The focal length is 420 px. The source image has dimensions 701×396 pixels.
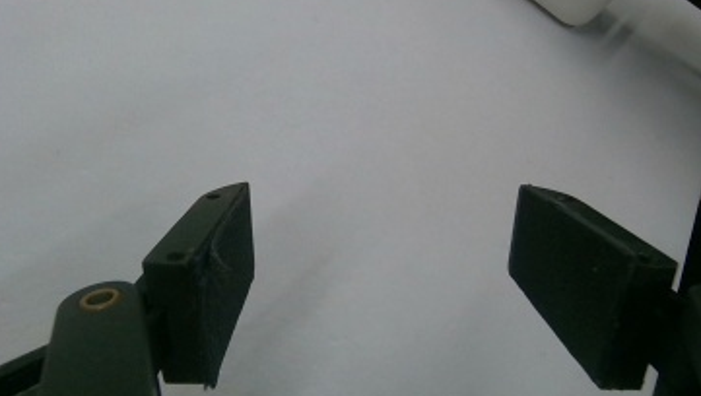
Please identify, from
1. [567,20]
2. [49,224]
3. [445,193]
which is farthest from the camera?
[567,20]

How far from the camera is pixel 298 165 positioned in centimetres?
18.9

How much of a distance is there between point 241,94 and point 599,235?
0.165 metres

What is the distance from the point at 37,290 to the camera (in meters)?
0.131

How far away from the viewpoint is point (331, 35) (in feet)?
0.791

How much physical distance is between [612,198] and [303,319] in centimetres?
20.3

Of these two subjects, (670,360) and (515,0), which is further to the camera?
(515,0)

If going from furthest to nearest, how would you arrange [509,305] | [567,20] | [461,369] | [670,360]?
[567,20] → [509,305] → [461,369] → [670,360]

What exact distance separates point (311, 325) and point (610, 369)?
0.333 ft

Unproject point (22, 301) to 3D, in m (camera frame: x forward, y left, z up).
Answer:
(0.129, 0.103, -0.033)

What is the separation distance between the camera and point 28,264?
13.4 centimetres

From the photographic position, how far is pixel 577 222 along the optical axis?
0.280ft

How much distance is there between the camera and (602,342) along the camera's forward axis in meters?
0.077

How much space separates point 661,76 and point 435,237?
28.9 centimetres

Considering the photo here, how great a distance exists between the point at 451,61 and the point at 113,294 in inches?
9.67

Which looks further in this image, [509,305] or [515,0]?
[515,0]

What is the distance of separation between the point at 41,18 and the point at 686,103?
434 mm

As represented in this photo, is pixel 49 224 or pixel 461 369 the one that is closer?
pixel 49 224

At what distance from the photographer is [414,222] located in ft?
0.641

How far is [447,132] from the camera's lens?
23.3 cm

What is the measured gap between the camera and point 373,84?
23.3 cm

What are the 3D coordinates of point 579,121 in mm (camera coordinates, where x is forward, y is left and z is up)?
(281, -151, 50)

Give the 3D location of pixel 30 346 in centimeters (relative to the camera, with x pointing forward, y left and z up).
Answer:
(12.4, 9.7, -4.5)
